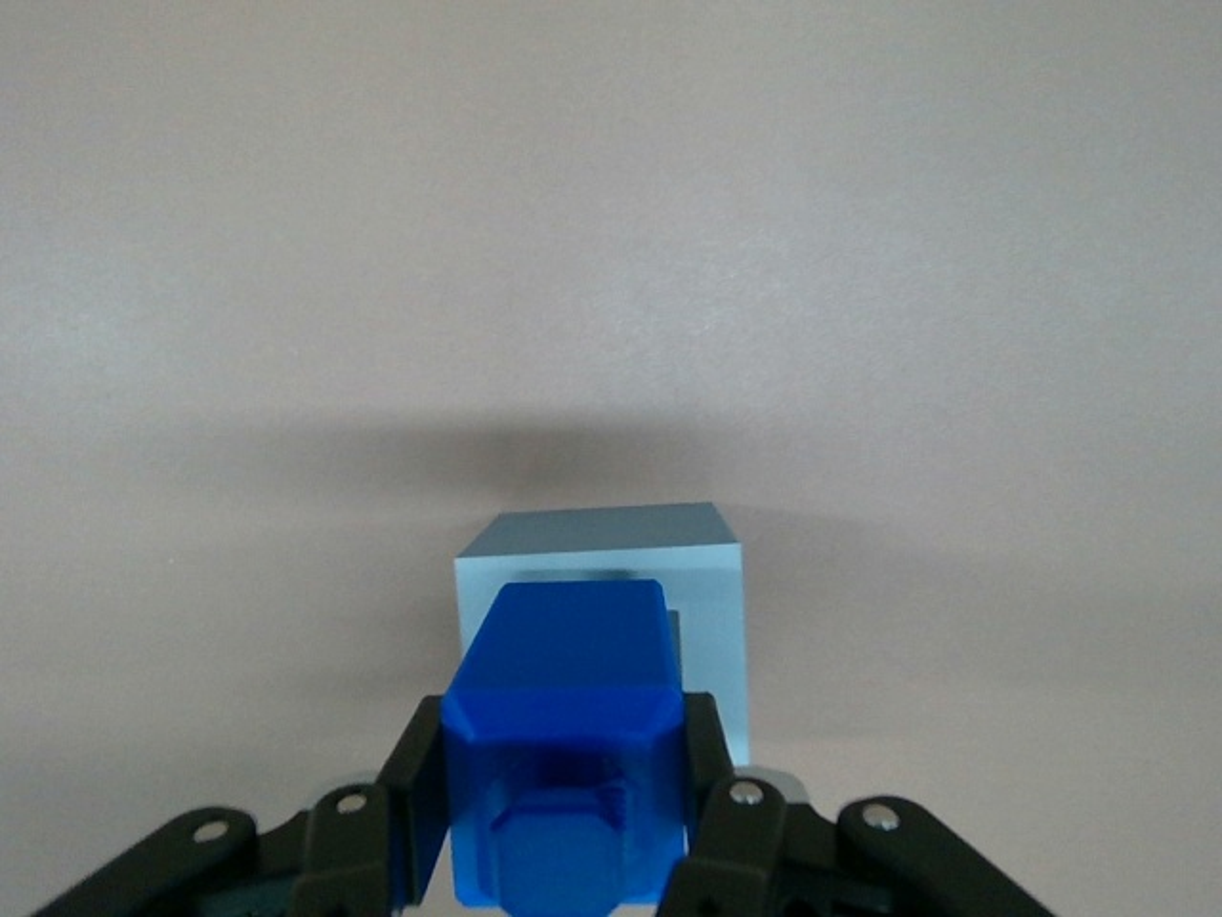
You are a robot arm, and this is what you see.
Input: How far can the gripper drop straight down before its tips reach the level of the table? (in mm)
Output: The tips are 157 mm up.
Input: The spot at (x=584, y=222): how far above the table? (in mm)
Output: Its height is 0 mm.
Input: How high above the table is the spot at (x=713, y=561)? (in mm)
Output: It's 77 mm up.
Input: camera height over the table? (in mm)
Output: It's 304 mm up.
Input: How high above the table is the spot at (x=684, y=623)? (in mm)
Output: Its height is 77 mm.
